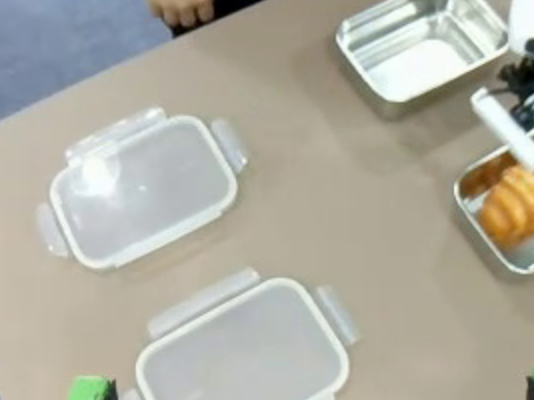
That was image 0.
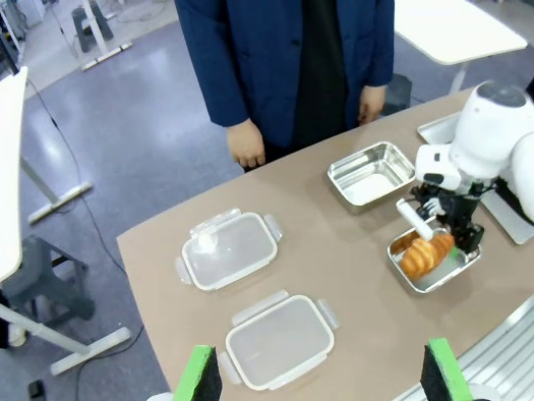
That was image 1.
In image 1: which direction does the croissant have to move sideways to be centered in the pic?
Left.
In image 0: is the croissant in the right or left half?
Right.
